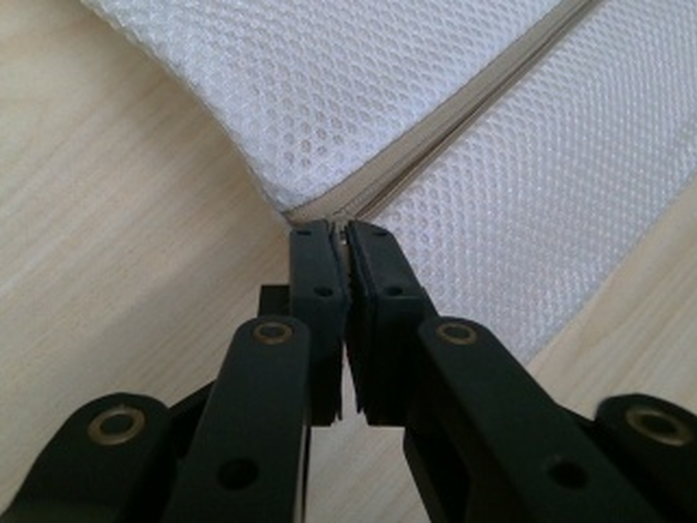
<question>The point at (624, 57) and the point at (162, 378): which is further from the camera?
a. the point at (162, 378)
b. the point at (624, 57)</question>
<answer>b</answer>
<question>Which is the far one, the point at (382, 88) or the point at (643, 42)?
a. the point at (643, 42)
b. the point at (382, 88)</question>
<answer>a</answer>
<question>What is the true 3D distance from the point at (162, 378) to the point at (436, 260)?
a. 83 millimeters
b. 129 millimeters</question>
<answer>a</answer>
<question>Measure how far the point at (510, 341) and the point at (382, 88) are from each other.
a. 44 millimeters
b. 85 millimeters
c. 12 millimeters
d. 22 millimeters</question>
<answer>b</answer>
<question>Find the depth of the point at (486, 262).
a. 148 millimeters
b. 86 millimeters
c. 29 millimeters
d. 50 millimeters</question>
<answer>a</answer>
<question>What's the camera depth reading for the point at (510, 341)?
a. 88 millimeters
b. 31 millimeters
c. 146 millimeters
d. 53 millimeters</question>
<answer>c</answer>
<question>Along the viewing direction, how far away is the point at (436, 260)?
a. 70 millimeters
b. 139 millimeters
c. 276 millimeters
d. 546 millimeters</question>
<answer>b</answer>
